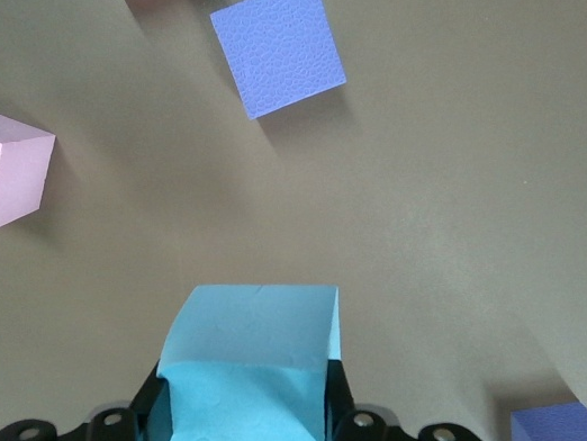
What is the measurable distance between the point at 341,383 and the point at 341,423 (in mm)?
26

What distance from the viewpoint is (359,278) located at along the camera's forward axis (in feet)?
1.132

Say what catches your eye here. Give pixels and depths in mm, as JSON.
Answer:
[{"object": "light blue block", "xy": [249, 381], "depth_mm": 131}]

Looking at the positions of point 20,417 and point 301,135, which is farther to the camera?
point 20,417

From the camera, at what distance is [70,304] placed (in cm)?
34.6

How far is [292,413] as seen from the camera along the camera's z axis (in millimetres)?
131

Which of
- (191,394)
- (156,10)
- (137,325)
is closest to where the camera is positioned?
(191,394)

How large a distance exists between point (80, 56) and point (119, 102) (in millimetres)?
40

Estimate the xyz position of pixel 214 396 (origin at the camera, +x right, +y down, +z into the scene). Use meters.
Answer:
(-0.025, 0.055, 0.133)

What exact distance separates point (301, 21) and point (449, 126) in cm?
13.7

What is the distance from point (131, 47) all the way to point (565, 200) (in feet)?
1.095

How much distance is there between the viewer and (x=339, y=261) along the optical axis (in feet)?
1.118

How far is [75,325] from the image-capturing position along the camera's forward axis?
351mm

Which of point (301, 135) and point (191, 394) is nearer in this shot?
point (191, 394)

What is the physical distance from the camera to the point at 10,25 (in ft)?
0.958

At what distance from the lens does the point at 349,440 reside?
105 mm

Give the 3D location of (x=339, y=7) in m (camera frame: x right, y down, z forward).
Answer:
(0.030, -0.142, 0.295)

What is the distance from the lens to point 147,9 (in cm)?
29.2
